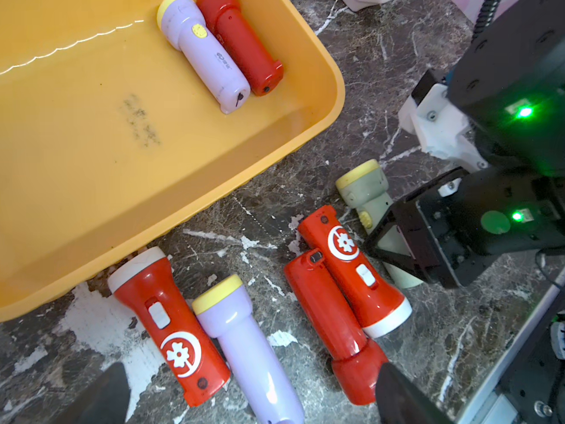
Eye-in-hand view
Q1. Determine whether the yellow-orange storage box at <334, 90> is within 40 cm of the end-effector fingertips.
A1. Yes

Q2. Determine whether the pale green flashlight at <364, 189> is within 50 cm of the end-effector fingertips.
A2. Yes

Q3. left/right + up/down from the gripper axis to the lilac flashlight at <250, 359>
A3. Left: 0.2 cm, down: 11.1 cm

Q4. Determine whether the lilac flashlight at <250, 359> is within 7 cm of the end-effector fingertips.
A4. No

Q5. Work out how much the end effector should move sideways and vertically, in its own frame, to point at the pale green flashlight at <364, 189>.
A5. Right: 11.1 cm, down: 2.3 cm

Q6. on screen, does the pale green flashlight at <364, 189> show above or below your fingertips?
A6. Above

